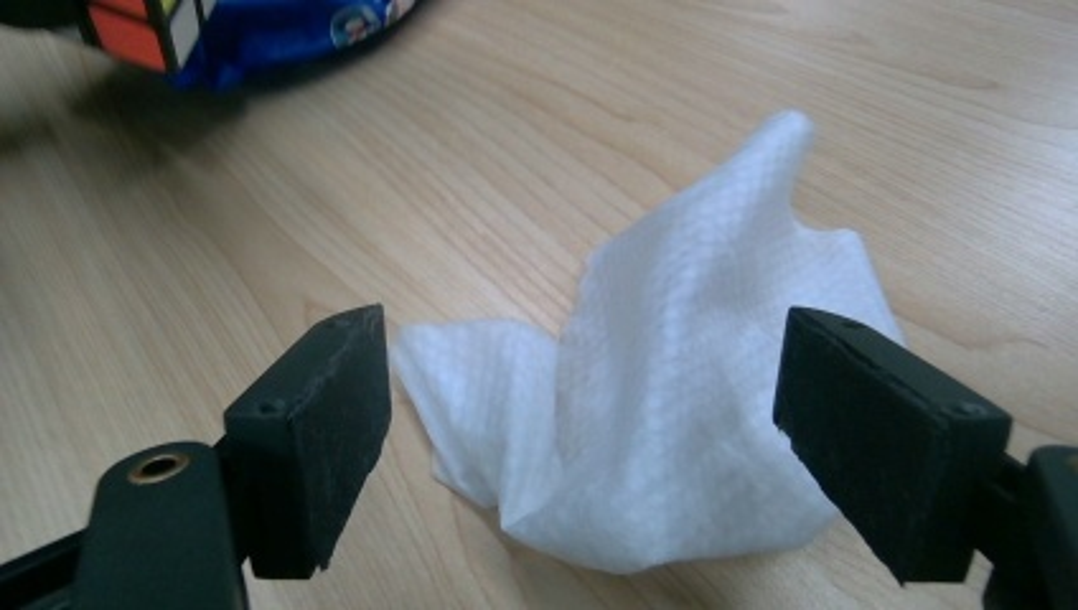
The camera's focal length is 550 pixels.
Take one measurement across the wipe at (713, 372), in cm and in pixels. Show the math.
Physical span ≈ 12.2 cm
Edges: (482, 504), (876, 281)
Apparent span = sqrt((876 - 482)^2 + (504 - 281)^2) = 453 px
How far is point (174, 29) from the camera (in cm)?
13.8
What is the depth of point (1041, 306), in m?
0.147
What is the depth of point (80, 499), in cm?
14.4
